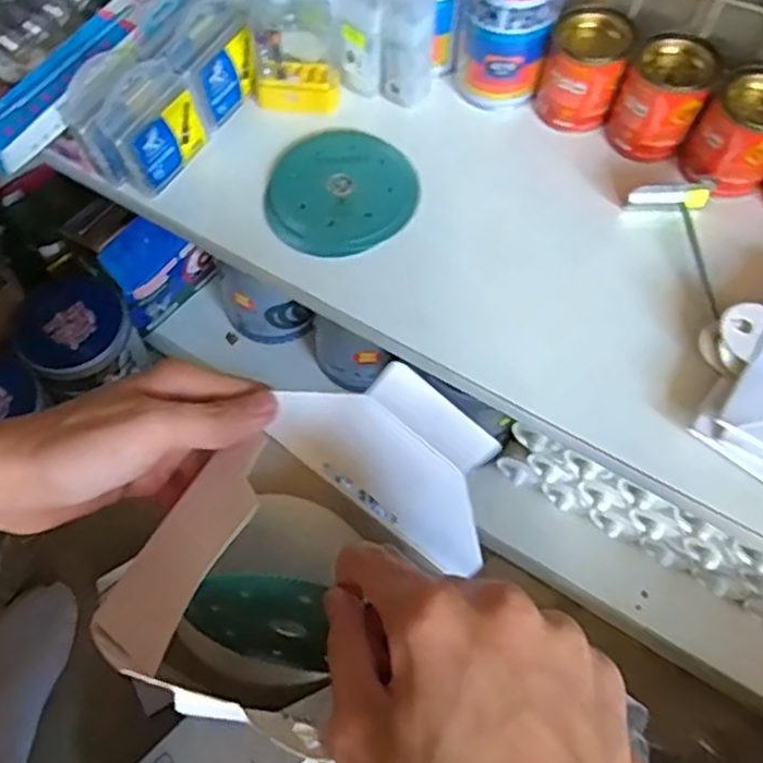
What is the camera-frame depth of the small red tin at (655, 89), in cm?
49.8
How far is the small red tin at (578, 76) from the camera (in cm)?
51.6
